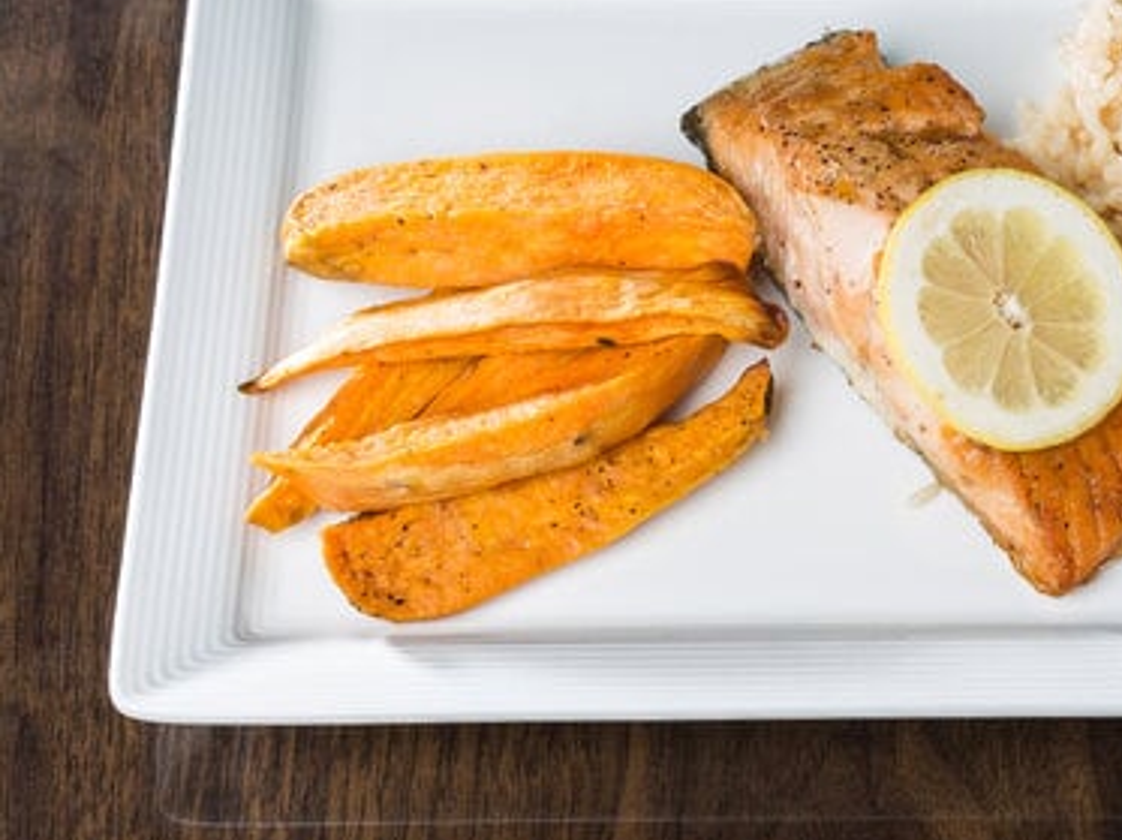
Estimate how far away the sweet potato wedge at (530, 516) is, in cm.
72.2
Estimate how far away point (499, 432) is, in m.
0.719
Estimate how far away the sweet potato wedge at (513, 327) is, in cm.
74.0
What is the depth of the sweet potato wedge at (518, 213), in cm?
75.3
